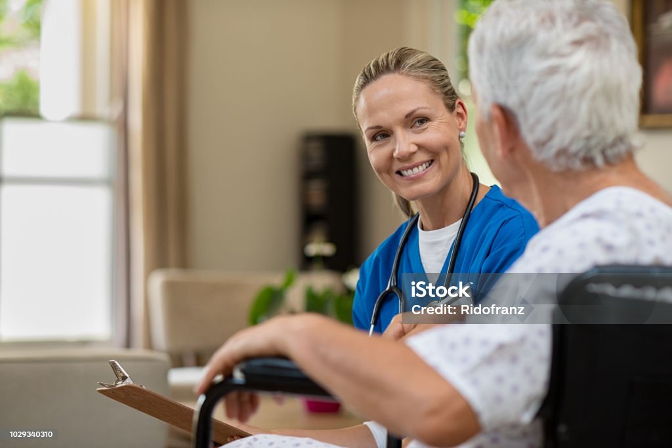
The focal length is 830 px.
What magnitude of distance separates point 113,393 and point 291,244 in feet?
16.3

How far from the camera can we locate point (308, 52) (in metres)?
6.25

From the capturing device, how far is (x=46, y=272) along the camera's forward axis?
5.44 metres

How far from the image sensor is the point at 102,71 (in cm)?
560

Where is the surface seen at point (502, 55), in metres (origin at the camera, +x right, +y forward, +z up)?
(0.19, 0.94, 0.19)

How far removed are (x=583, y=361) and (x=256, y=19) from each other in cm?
562

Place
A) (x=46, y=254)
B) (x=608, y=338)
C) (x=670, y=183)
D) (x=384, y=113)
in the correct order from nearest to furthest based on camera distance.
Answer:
(x=608, y=338), (x=384, y=113), (x=670, y=183), (x=46, y=254)

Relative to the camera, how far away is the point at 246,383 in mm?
987

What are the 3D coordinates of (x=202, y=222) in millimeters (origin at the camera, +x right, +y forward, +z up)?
(-954, 5953, 14)

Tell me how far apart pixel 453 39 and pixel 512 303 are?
16.2 feet

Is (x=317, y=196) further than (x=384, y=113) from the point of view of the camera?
Yes

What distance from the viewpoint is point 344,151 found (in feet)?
19.6

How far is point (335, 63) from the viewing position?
20.7 ft

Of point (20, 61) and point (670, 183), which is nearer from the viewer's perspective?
point (670, 183)

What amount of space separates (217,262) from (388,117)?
4498 millimetres

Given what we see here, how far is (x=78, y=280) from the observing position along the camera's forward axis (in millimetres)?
5508

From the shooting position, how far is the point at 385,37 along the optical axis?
19.8ft

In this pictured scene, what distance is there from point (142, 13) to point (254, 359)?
487 centimetres

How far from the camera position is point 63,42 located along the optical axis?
556 centimetres

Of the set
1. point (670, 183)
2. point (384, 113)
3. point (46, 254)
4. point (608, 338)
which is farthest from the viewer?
point (46, 254)

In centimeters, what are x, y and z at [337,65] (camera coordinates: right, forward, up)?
(1, 633, 120)

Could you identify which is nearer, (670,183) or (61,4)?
(670,183)

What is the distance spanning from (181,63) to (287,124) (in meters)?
0.92
